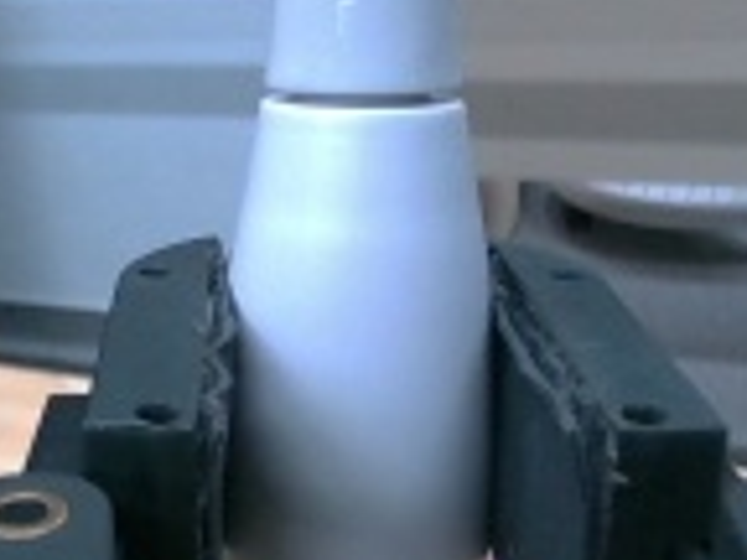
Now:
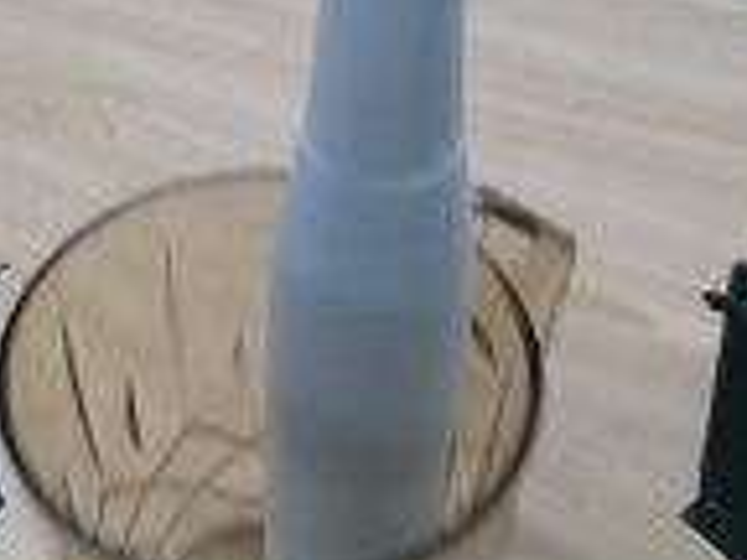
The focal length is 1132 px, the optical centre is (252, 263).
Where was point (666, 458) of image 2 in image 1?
out of view
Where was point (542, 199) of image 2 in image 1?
out of view
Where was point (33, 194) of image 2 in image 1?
out of view
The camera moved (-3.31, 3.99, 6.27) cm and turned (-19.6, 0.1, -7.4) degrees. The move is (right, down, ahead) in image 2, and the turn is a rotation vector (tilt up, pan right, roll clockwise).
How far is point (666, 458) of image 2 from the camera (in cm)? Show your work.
Match in image 1: out of view, so can't triangulate
Estimated depth ≈ 26.4 cm
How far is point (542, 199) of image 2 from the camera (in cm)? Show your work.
Match in image 1: out of view, so can't triangulate
Estimated depth ≈ 33.0 cm
